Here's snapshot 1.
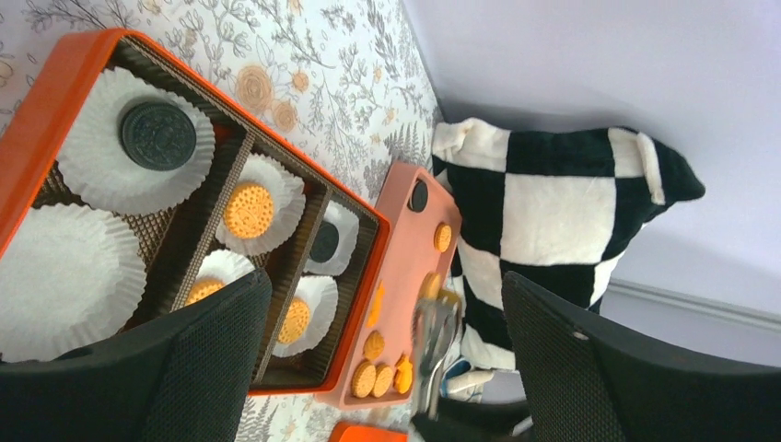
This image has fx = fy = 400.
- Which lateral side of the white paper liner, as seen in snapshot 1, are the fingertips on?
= right
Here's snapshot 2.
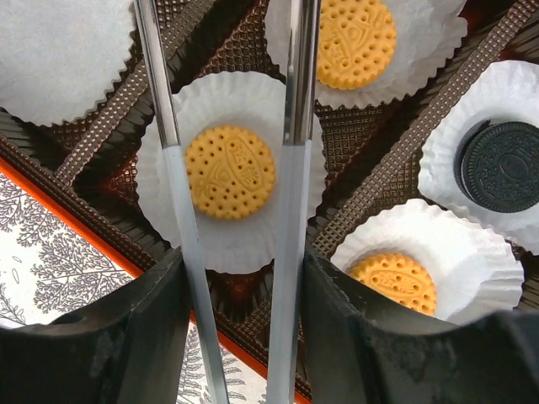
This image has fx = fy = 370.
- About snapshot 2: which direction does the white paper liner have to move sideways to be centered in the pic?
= left
